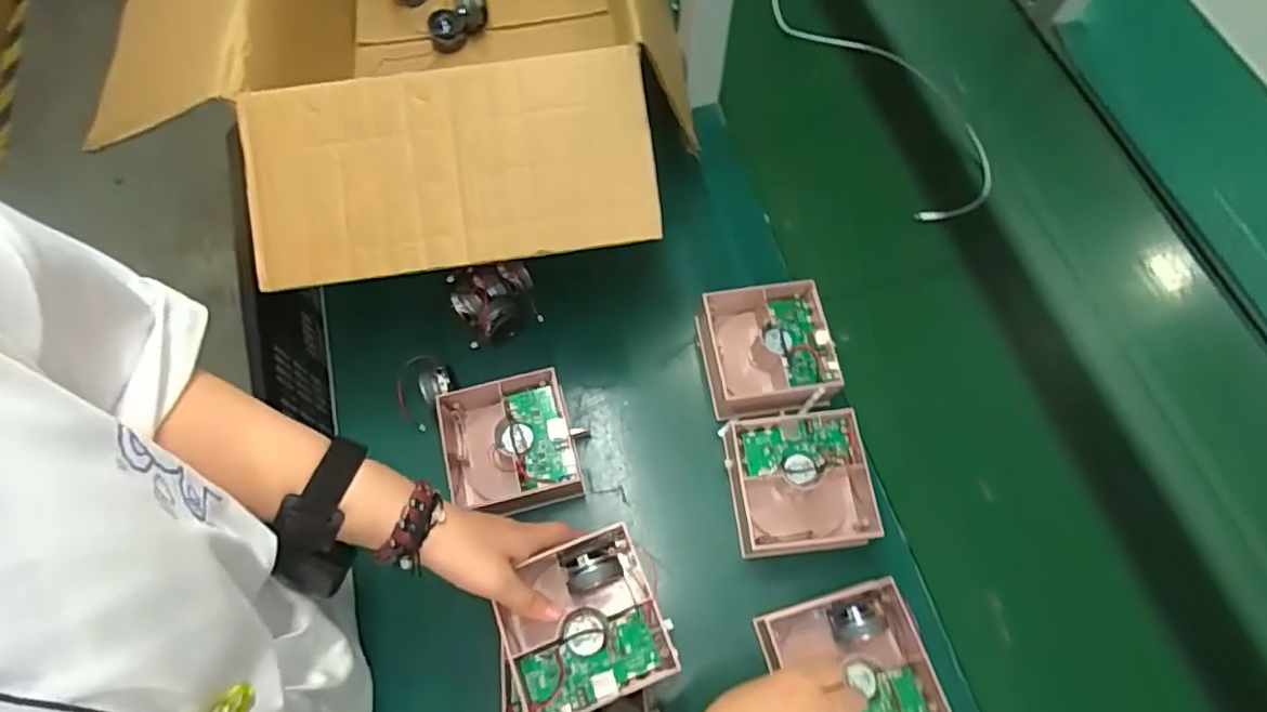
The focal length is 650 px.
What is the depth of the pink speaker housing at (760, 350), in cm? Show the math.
Edges: (703, 365), (834, 341)
Physical size ≈ 11.6 cm
Size in pixels = √((834 - 703)² + (365 - 341)²) = 133 px
Distance from the camera = focal length × physical size / size in pixels = 650 × 11.6 / 133 = 56.7 cm
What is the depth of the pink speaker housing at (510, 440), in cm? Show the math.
Edges: (490, 381), (522, 512)
Physical size ≈ 11.3 cm
Size in pixels = √((522 - 490)² + (512 - 381)²) = 135 px
Distance from the camera = focal length × physical size / size in pixels = 650 × 11.3 / 135 = 54.4 cm
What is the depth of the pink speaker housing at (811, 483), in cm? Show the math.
Edges: (731, 494), (870, 475)
Physical size ≈ 11.4 cm
Size in pixels = √((870 - 731)² + (494 - 475)²) = 140 px
Distance from the camera = focal length × physical size / size in pixels = 650 × 11.4 / 140 = 52.9 cm
